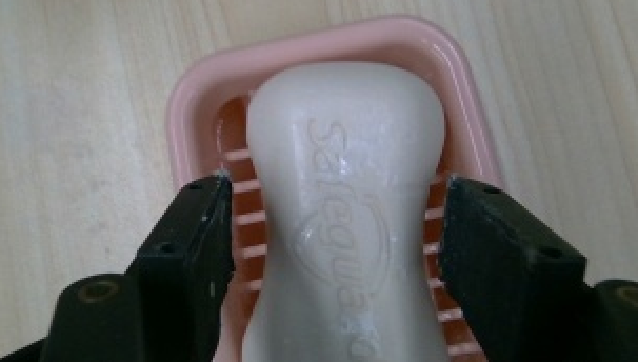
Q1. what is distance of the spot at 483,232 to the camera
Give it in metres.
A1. Approx. 0.08 m.

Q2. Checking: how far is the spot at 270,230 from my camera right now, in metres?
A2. Approx. 0.10 m.

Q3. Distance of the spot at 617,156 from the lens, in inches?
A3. Approx. 6 in.

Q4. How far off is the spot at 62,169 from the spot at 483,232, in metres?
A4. Approx. 0.14 m.

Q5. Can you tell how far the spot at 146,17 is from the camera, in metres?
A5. Approx. 0.16 m.

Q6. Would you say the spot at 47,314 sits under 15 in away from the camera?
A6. Yes.

